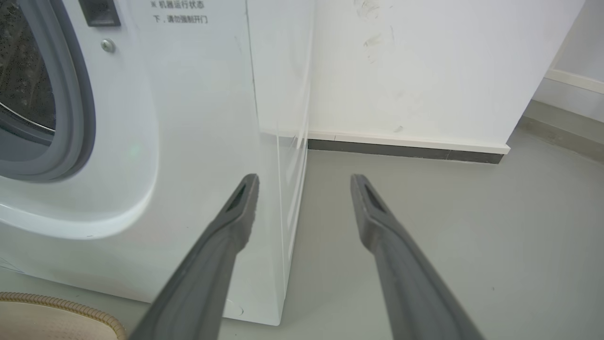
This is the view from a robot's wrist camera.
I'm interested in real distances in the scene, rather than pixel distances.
How far are point (437, 19) and point (210, 69) from each other?

approx. 68.8 cm

How far is point (339, 297) from me, looking through this camera?

approx. 45.7 cm

camera to point (210, 69) distance pls

approx. 13.6 cm

Using depth, how far is point (460, 289) from point (339, 297)?

approx. 25.1 cm

does point (460, 289) sit further than 80 cm away from the lens

no

Are the camera and point (248, 96) separated by more than 9.5 cm?

yes

Of point (152, 86) and point (160, 157), which lies nearer to the camera?

point (152, 86)

